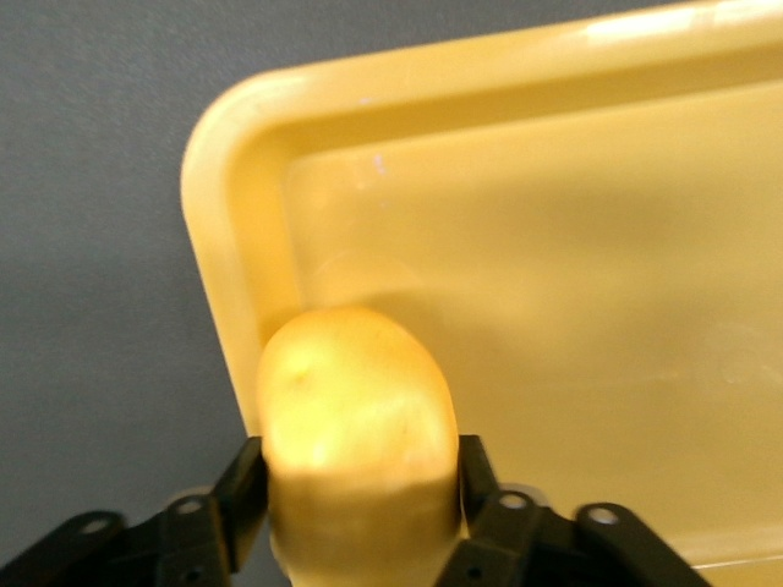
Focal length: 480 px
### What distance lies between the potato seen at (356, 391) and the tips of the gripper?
about 0.052 metres

